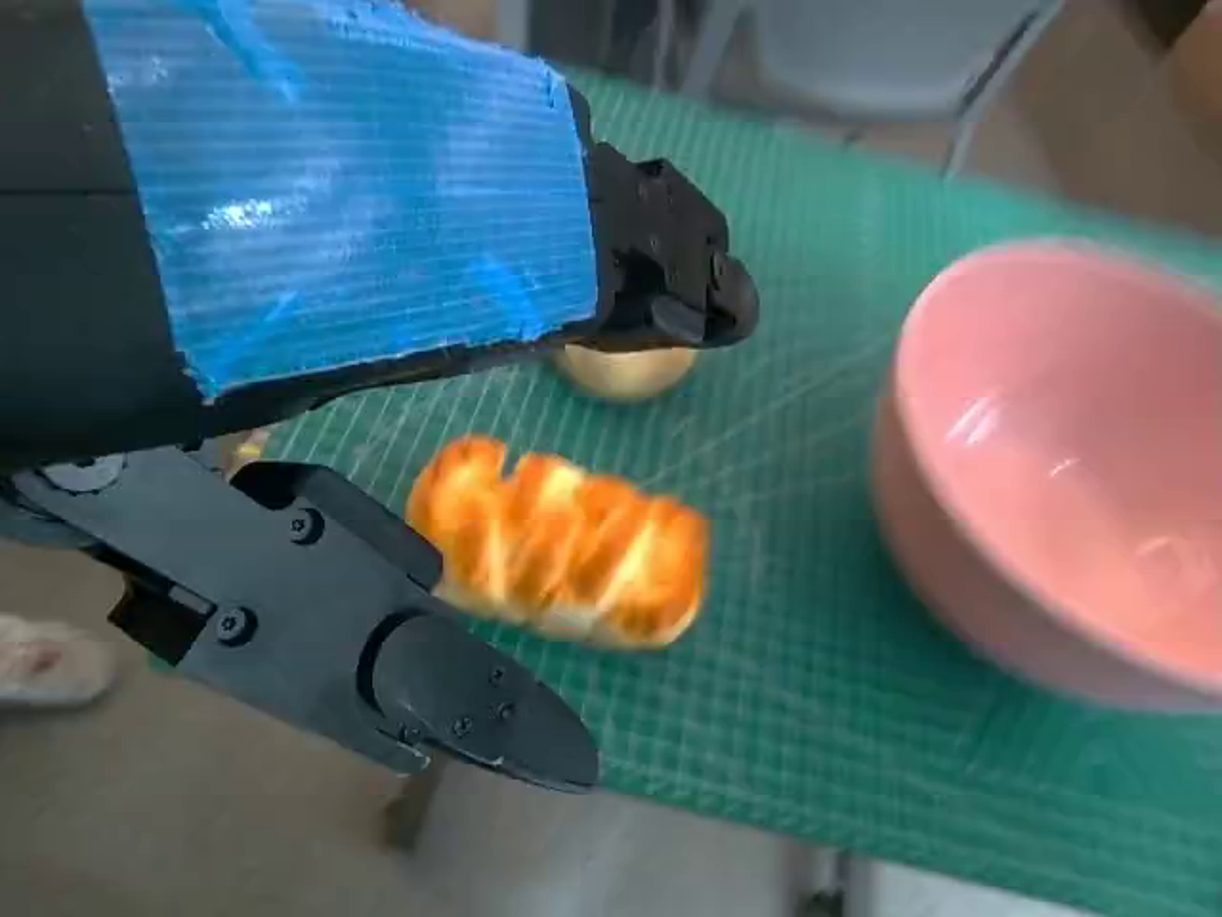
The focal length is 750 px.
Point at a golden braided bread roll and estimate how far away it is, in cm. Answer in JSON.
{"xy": [558, 549], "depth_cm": 23.9}
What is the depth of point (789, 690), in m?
0.279
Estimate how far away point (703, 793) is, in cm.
25.4
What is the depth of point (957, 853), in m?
0.256
